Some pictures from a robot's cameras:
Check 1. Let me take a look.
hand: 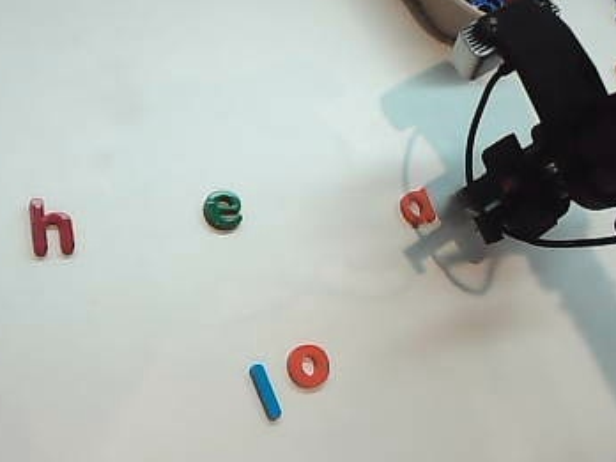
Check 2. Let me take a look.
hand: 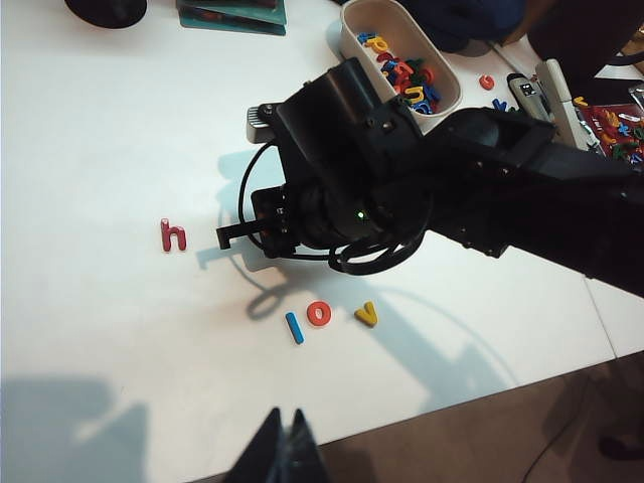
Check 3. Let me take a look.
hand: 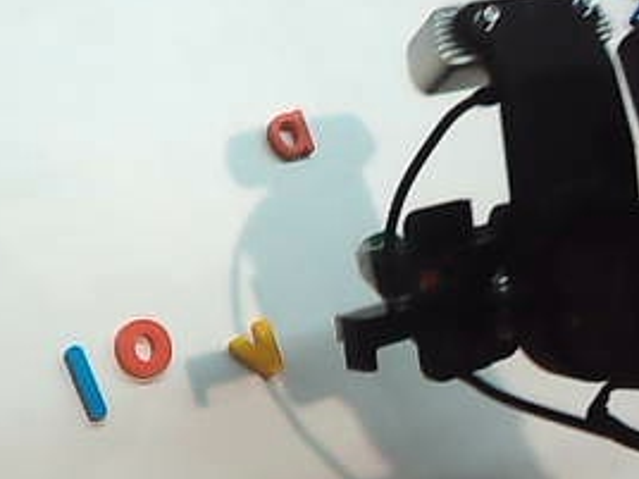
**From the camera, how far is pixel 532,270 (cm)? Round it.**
37 centimetres.

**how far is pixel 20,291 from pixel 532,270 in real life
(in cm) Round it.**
21 centimetres.

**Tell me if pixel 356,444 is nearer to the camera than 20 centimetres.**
No.

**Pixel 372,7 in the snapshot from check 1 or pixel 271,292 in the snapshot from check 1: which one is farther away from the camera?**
Pixel 372,7 in the snapshot from check 1.

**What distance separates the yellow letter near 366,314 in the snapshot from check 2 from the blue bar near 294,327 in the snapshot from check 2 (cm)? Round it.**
8 centimetres.

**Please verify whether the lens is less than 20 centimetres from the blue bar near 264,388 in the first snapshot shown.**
No.

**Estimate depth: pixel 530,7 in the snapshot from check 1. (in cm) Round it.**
46 centimetres.

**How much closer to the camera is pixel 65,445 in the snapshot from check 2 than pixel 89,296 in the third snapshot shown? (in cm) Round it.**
11 centimetres.

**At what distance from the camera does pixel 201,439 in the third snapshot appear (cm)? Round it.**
46 centimetres.

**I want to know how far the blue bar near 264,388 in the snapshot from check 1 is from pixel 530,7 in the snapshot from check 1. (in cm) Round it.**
26 centimetres.

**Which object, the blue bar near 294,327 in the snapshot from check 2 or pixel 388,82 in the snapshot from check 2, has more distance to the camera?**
Pixel 388,82 in the snapshot from check 2.

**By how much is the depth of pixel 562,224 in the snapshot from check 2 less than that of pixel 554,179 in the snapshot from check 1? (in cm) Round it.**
24 centimetres.

